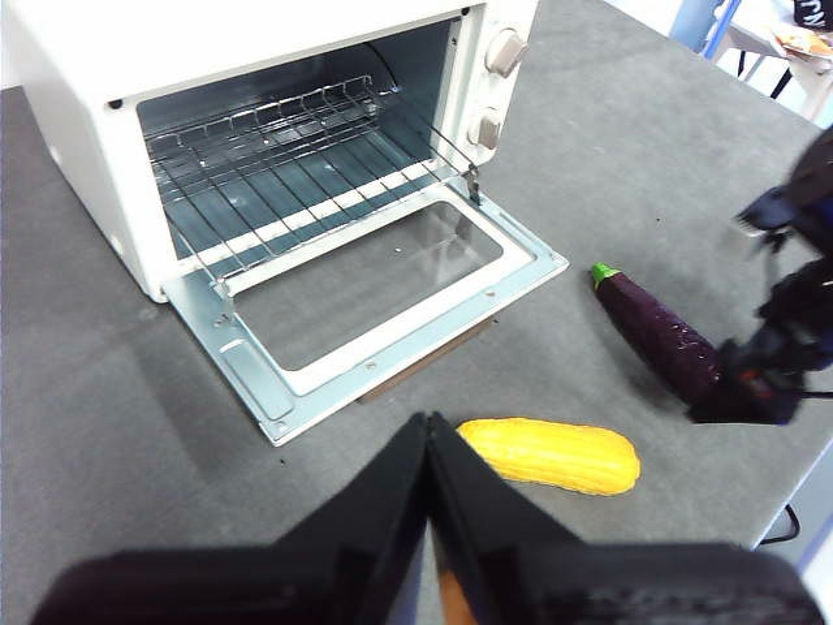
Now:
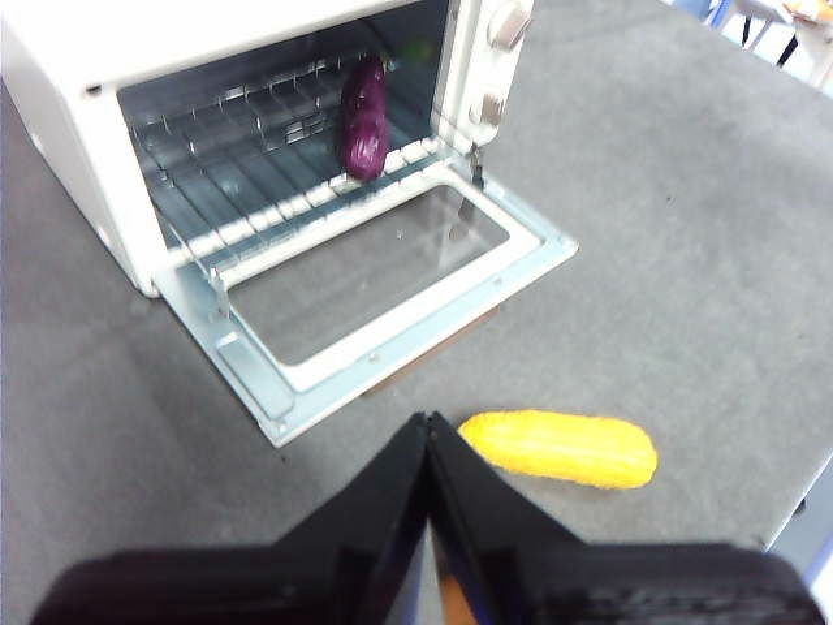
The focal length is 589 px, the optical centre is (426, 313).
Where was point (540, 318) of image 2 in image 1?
[532, 331]
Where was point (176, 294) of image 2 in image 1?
[184, 302]
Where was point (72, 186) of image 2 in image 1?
[87, 197]
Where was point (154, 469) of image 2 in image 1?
[158, 467]
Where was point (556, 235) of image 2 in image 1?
[548, 251]
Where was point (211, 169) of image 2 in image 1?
[221, 183]
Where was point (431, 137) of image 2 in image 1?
[430, 156]
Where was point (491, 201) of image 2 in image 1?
[487, 218]
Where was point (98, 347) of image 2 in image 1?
[107, 350]
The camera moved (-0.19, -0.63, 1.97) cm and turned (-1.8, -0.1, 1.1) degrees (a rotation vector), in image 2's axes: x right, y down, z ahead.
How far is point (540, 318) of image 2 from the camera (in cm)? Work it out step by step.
Match in image 1: (532, 331)
Lens distortion: small
Without the rotation = (532, 331) rotated by (1.8, 0.1, -1.1) degrees = (533, 310)
Disparity in y = 310 - 318 = -8 px, too small to triangulate
Depth ≈ 50.0 cm
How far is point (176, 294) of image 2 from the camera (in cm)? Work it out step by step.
Match in image 1: (184, 302)
Lens distortion: small
Without the rotation = (184, 302) rotated by (1.8, 0.1, -1.1) degrees = (185, 288)
Disparity in x = 185 - 176 = 9 px, too small to triangulate
Depth ≈ 41.4 cm
